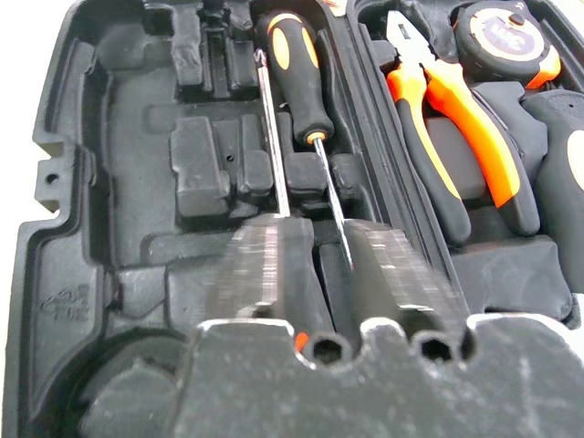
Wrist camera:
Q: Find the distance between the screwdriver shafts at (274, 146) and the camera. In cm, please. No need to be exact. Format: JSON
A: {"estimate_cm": 17}
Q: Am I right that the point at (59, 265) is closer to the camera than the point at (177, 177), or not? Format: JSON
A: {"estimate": true}
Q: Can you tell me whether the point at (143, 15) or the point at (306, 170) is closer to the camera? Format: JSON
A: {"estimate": "point at (306, 170)"}
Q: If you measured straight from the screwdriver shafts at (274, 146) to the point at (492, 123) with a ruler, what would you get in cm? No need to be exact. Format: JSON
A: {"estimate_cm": 11}
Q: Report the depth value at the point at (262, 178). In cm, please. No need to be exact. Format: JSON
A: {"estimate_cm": 16}
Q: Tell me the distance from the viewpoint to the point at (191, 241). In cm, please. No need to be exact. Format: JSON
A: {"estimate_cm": 16}
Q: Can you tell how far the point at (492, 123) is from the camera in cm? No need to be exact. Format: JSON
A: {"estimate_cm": 18}
